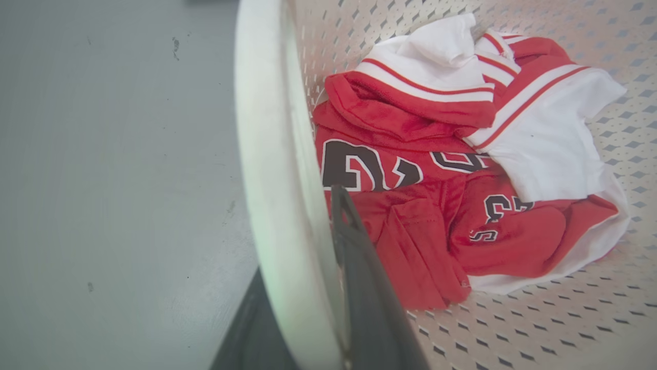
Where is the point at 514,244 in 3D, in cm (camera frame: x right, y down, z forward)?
(14.7, 5.3, 19.4)

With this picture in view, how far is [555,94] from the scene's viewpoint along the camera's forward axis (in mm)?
195

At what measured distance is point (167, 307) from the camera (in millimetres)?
224

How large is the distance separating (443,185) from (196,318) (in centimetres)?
24.7

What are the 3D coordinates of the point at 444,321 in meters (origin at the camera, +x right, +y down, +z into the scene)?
(0.083, 0.102, 0.175)

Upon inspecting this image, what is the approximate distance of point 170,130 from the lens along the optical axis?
237 millimetres

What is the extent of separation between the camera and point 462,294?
0.624 feet

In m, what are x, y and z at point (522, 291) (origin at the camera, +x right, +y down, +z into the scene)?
(0.158, 0.092, 0.197)

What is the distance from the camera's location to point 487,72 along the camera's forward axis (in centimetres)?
20.4

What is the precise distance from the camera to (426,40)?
197 millimetres

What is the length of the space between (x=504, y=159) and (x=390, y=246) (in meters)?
0.117

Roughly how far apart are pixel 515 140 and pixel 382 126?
110 millimetres

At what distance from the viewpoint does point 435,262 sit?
0.639ft

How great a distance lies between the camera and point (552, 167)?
20.1cm

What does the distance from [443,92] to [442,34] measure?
4.4cm

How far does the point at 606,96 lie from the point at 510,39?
91 mm

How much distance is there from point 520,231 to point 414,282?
9.5 cm

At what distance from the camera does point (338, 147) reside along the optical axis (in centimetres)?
21.1
